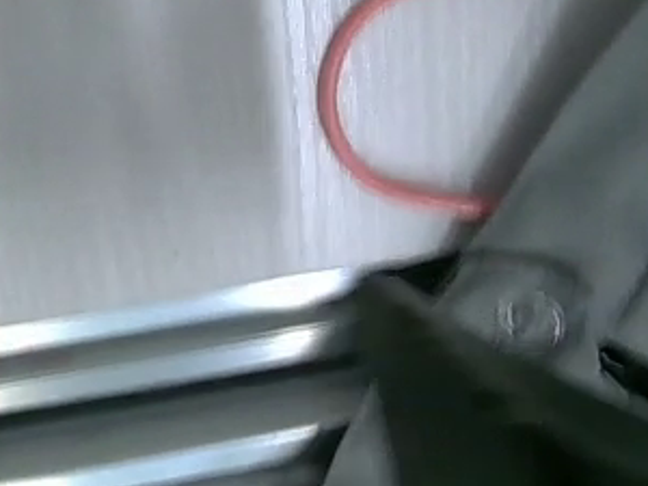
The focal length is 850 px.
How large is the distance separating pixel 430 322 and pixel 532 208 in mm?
90

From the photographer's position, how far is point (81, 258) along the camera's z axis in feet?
0.64

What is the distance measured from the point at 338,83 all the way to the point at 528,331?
7.7 centimetres

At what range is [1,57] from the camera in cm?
17.1

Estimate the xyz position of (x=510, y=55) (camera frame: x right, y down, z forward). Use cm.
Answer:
(4.3, -4.4, 20.2)

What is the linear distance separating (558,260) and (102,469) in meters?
0.13

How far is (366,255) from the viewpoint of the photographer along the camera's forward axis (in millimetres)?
213

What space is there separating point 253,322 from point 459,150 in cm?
6.5

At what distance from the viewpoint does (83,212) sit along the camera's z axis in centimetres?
19.0

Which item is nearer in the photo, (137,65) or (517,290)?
(137,65)

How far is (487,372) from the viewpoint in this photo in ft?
0.35

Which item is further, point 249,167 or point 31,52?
point 249,167

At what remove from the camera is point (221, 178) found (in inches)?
7.70

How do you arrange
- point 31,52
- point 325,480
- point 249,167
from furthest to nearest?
1. point 325,480
2. point 249,167
3. point 31,52

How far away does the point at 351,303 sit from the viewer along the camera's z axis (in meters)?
0.22

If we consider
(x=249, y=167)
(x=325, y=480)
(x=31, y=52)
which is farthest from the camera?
(x=325, y=480)

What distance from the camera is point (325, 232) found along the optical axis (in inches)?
8.19

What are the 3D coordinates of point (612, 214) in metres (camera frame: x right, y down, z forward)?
(0.066, -0.007, 0.209)

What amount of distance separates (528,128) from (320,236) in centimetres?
5.5

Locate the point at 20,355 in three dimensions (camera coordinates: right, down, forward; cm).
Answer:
(-7.4, 2.8, 20.0)

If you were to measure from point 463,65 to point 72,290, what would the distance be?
106mm

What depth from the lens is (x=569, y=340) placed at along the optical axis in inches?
8.69

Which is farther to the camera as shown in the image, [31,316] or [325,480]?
[325,480]
